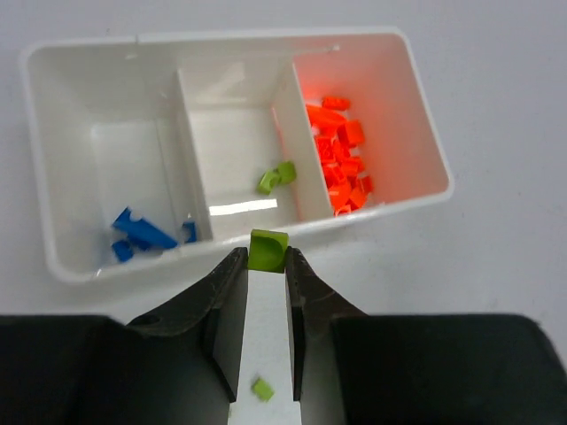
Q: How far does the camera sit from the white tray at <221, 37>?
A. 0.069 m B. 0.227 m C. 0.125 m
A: B
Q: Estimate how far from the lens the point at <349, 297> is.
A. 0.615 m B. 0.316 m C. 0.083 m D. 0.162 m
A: B
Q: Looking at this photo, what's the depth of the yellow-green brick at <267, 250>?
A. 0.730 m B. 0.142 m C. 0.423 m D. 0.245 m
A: B
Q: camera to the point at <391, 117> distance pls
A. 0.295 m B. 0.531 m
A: A
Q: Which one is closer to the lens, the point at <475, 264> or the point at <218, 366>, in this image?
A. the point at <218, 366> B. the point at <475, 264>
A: A
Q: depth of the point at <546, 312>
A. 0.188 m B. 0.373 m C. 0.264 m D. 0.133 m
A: B
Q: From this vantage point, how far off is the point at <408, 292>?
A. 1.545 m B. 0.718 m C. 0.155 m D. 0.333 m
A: D
